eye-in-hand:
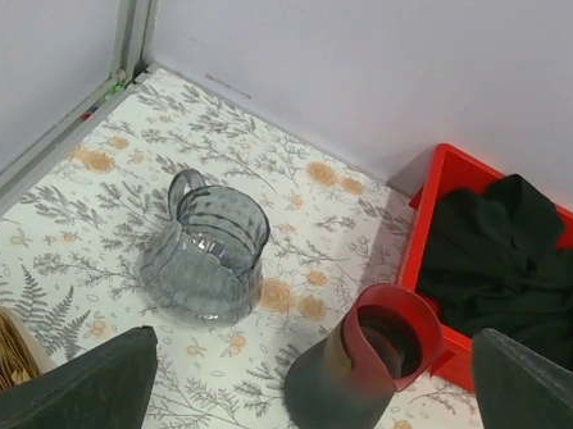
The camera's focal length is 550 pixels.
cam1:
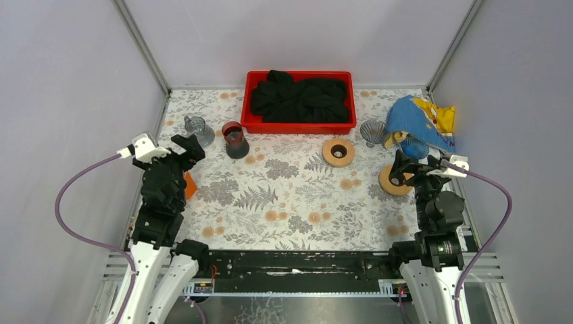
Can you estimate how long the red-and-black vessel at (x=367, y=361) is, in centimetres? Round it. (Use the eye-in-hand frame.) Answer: approximately 15cm
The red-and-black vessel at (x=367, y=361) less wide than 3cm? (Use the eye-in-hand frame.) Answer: no
